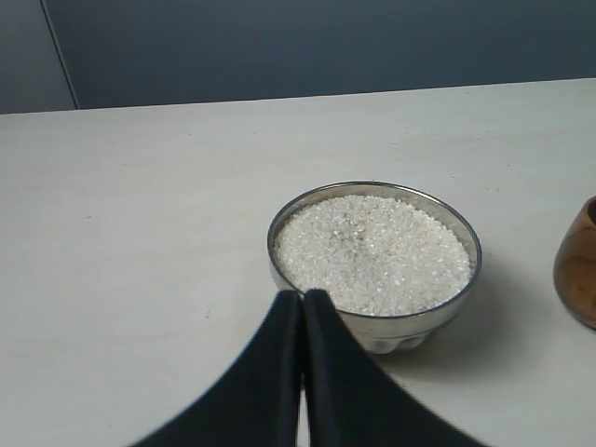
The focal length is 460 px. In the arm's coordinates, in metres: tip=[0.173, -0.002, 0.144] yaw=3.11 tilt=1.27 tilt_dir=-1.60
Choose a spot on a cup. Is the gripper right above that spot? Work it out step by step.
Cup: at (579, 273)
Where the gripper would land: below the picture
Gap right in the picture: about 0.179 m
Gap up in the picture: about 0.131 m
Picture right, in the arm's axes = (cos(yaw), sin(yaw)) = (cos(3.11), sin(3.11)) = (-1.000, 0.032)
Picture up, in the arm's axes = (-sin(yaw), cos(yaw)) = (-0.032, -1.000)
Move = gap right * picture right + gap up * picture up = 0.179 * (-1.000, 0.032) + 0.131 * (-0.032, -1.000) = (-0.183, -0.125) m
Target = tip + move = (0.173, -0.002) + (-0.183, -0.125) = (-0.010, -0.127) m
Length of the move = sqrt((-0.183)^2 + (-0.125)^2) = 0.222 m
Lined up (within 0.02 m)? 0.222 >= 0.02, so no
